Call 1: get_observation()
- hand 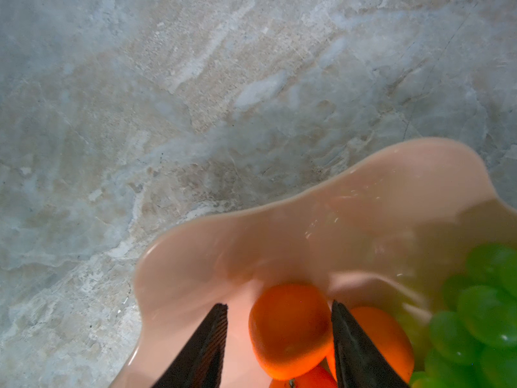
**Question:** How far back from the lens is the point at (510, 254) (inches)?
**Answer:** 2.9 in.

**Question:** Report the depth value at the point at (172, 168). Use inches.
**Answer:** 6.0 in.

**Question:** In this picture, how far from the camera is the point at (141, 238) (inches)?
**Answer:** 6.1 in.

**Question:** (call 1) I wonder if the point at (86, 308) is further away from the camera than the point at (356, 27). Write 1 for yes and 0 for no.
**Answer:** 1

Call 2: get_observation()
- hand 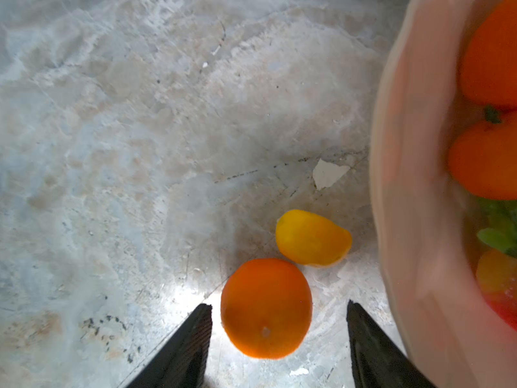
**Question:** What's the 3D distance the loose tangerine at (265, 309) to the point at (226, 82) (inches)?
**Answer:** 3.9 in.

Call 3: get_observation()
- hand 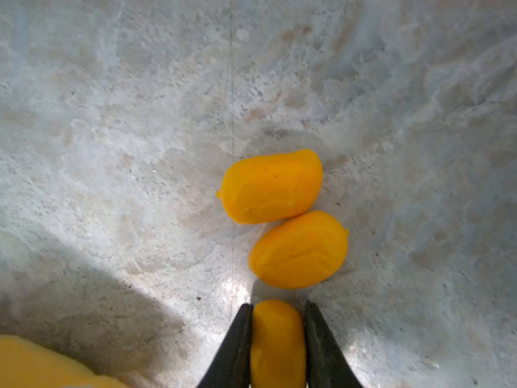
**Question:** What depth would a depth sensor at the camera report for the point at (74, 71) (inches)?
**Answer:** 4.4 in.

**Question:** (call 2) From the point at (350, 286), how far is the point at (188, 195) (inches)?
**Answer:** 4.1 in.

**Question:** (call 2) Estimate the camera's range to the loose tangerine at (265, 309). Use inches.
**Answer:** 3.7 in.

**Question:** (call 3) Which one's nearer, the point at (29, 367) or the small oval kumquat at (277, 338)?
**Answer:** The small oval kumquat at (277, 338).

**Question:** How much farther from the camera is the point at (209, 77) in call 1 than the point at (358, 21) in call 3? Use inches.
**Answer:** 2.6 in.

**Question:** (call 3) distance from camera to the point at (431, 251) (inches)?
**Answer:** 3.2 in.

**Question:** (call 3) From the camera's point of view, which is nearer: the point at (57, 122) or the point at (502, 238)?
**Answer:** The point at (502, 238).

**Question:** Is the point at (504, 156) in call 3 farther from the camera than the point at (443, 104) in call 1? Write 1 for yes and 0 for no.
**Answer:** 0

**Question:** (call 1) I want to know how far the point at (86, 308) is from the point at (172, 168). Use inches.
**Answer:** 4.3 in.

